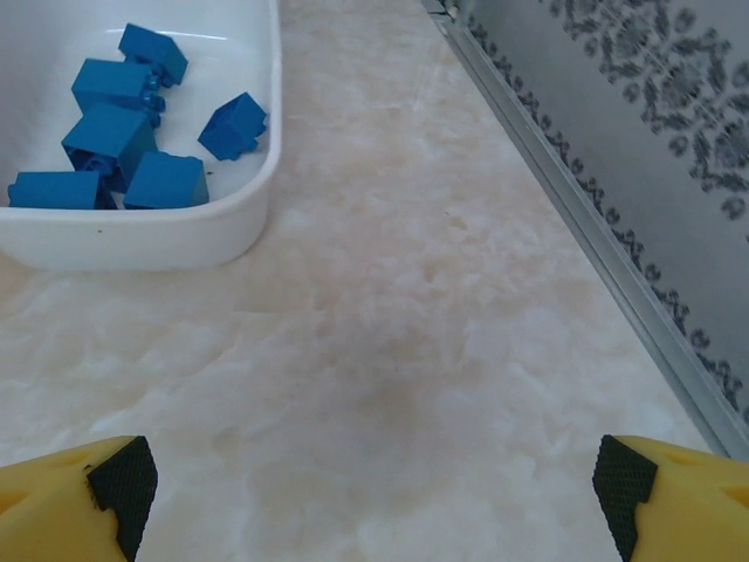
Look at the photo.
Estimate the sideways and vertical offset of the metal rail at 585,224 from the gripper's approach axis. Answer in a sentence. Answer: It's 6.6 inches to the right and 1.6 inches down in the gripper's frame.
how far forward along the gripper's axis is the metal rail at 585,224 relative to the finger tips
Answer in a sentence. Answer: The metal rail at 585,224 lies ahead of the gripper tips, along the gripper axis, by 10.9 inches.
